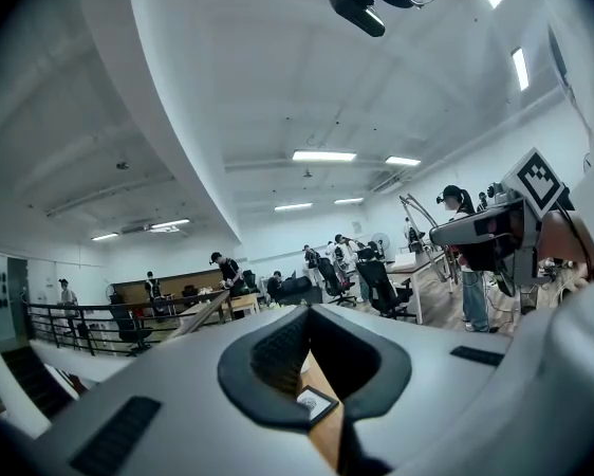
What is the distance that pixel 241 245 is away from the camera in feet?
19.011

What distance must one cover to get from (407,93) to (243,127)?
3362 mm

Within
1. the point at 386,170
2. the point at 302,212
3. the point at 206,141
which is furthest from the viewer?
the point at 302,212

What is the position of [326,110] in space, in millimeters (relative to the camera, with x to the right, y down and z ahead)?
(530, -2404, 2466)

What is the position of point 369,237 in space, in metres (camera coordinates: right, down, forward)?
(3.147, -0.002, 6.549)

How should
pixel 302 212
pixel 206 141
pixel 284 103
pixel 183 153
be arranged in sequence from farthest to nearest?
pixel 302 212, pixel 284 103, pixel 206 141, pixel 183 153

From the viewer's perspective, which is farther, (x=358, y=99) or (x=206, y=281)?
(x=206, y=281)

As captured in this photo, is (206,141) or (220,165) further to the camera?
(220,165)

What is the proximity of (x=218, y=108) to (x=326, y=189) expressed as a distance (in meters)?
4.578

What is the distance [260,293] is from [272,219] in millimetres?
2813

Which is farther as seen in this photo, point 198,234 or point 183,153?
point 198,234

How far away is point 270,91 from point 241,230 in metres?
4.722

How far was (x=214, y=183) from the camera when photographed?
83.88 inches

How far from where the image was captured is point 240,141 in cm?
287.6

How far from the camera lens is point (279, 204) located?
5527 mm

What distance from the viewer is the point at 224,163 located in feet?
10.792

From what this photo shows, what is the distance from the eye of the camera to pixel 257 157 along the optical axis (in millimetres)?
3500

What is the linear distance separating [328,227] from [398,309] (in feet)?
14.971

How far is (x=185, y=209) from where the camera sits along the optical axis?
4562 mm

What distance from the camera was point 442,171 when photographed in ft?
12.142

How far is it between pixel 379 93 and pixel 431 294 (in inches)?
158.42

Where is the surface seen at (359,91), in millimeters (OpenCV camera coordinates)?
(1104, -2616, 2078)

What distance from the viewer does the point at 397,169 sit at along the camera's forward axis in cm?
476.1
